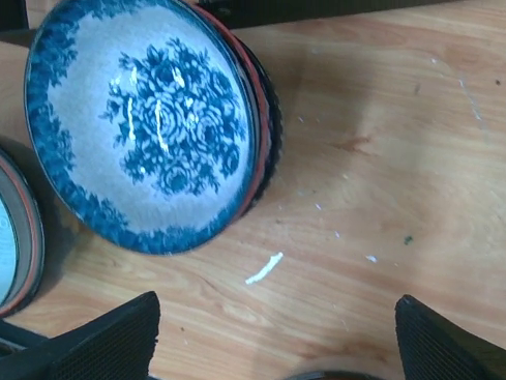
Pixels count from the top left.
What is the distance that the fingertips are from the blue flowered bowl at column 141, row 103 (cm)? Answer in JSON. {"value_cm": 15.2}
